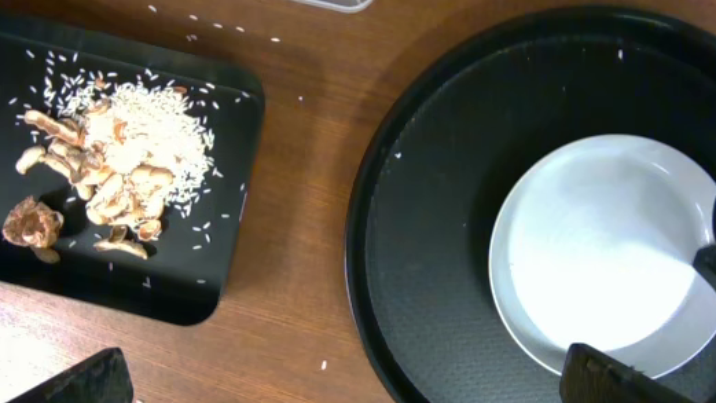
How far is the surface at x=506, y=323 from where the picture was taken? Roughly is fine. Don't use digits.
Thirty-four centimetres.
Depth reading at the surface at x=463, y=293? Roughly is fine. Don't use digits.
Thirty-five centimetres.
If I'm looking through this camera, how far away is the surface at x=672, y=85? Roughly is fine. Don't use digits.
Thirty-five centimetres.
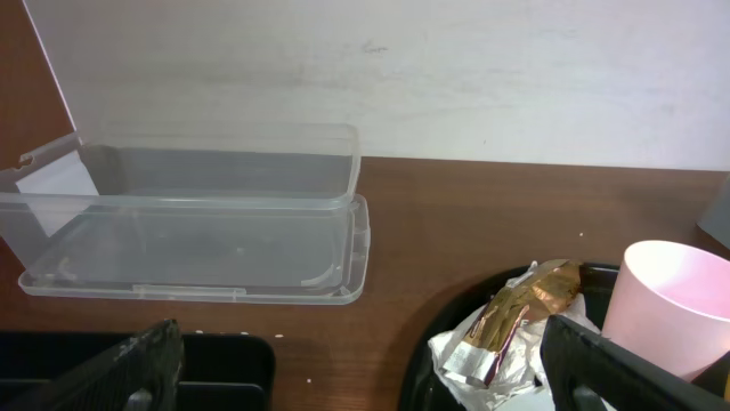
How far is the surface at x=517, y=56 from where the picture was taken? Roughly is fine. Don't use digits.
Fifty-four centimetres.
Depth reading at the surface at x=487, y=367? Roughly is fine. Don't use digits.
Twenty-four centimetres.
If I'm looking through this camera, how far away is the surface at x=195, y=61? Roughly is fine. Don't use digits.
Fifty-seven centimetres.
